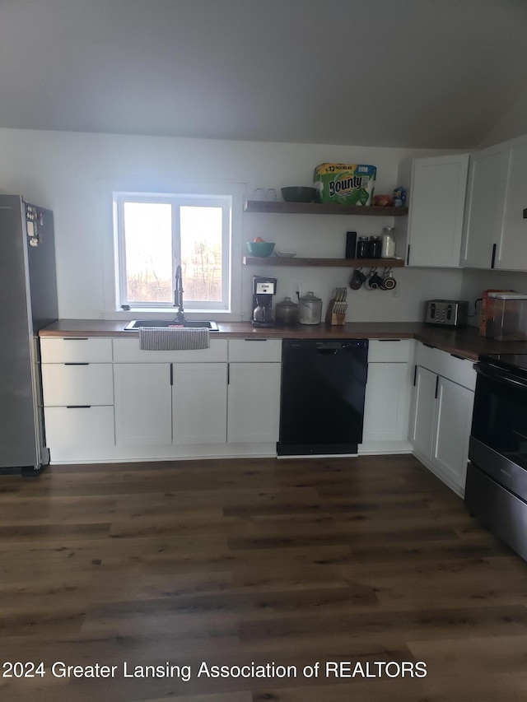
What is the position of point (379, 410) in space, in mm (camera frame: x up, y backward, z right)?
(-423, -3562, 824)

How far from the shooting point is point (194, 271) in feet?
12.6

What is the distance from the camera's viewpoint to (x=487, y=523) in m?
2.58

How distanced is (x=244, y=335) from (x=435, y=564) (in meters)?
1.75

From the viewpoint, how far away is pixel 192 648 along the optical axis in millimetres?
1817

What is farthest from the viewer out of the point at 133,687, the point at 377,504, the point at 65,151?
the point at 65,151

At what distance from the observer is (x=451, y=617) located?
2006mm

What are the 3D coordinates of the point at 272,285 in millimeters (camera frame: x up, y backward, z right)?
(472, -3578, 62)

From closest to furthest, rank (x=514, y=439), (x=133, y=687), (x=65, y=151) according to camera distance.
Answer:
(x=133, y=687) < (x=514, y=439) < (x=65, y=151)

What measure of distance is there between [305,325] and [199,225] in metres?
1.11

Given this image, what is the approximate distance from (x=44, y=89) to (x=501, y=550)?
144 inches

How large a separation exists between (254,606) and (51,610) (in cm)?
80

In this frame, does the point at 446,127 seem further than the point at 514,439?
Yes

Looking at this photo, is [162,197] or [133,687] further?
[162,197]

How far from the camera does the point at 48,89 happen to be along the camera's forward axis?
3047 mm

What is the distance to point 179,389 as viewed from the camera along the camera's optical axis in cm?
334

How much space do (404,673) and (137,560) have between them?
1231mm

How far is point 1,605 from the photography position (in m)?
2.00

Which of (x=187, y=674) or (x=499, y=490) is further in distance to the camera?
(x=499, y=490)

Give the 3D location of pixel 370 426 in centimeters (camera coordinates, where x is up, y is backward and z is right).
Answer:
(-54, -357, 76)

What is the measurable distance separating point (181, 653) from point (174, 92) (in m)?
2.97

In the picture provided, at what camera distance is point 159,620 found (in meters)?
1.95

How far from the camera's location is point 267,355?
11.1 ft
